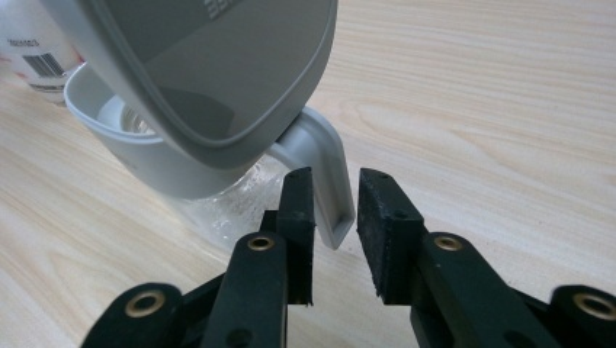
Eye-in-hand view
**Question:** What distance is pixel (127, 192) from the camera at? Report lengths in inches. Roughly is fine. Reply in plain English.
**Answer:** Along the camera's viewing axis, pixel (127, 192) is 9 inches out.

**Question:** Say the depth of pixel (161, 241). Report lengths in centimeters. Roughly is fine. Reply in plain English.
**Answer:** The depth of pixel (161, 241) is 20 centimeters.

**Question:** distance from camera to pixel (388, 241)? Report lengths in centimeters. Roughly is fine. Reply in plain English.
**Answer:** Pixel (388, 241) appears at a camera distance of 8 centimeters.

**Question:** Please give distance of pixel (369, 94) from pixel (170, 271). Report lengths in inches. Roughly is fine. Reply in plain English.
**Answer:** The direct distance between pixel (369, 94) and pixel (170, 271) works out to 7 inches.

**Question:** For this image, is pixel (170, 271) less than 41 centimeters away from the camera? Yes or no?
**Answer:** Yes.

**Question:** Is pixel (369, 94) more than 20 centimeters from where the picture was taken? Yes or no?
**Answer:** Yes.

